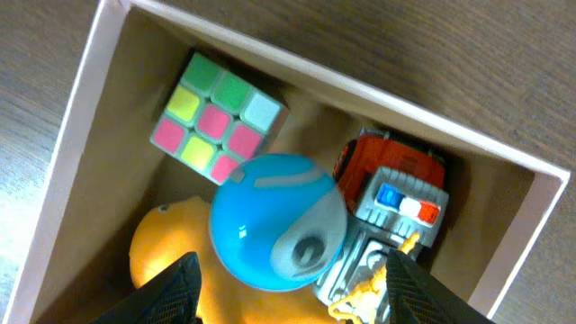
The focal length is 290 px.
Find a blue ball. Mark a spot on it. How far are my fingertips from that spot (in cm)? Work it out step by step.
Where the fingertips would meet: pixel (284, 268), depth: about 9.5 cm
Blue ball: pixel (279, 207), depth: about 11.8 cm
Forward = object depth - fingertip depth = 11.8 - 9.5 = 2.3 cm
Right of the fingertips: about -0.2 cm
Down from the fingertips: about -1.6 cm
Distance = sqrt(forward^2 + right^2 + down^2) = sqrt(2.3^2 + (-0.2)^2 + (-1.6)^2) = 2.8 cm
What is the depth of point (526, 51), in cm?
19.3
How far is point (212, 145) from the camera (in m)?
0.160
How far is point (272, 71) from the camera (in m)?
0.153
